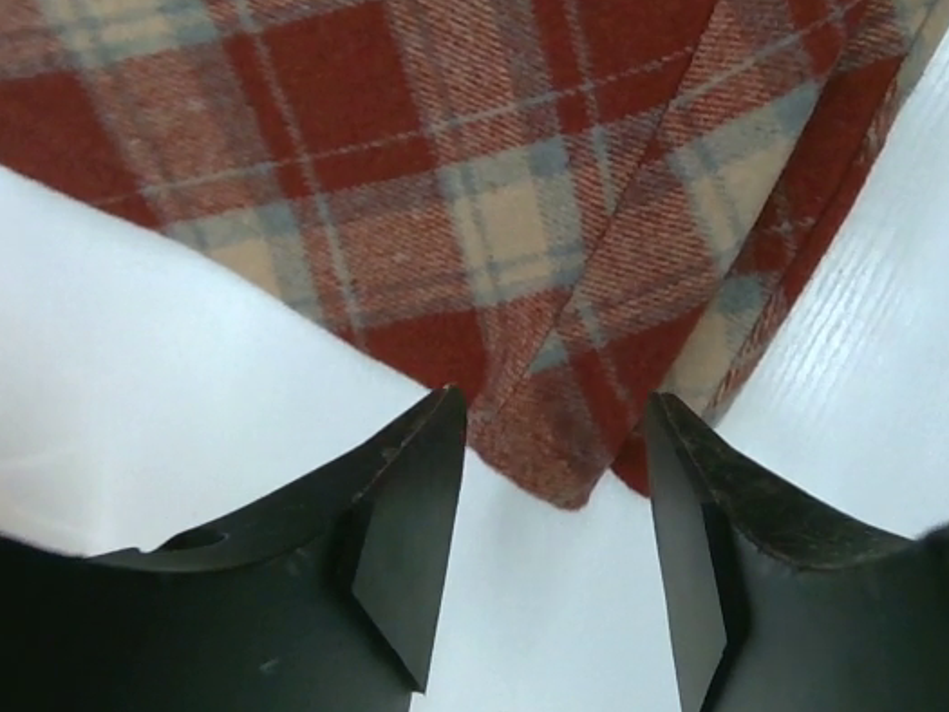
Question: how far in front of the tool tip is the plaid at [544, 136], along the approach
(in centimeters)
Answer: 9.1

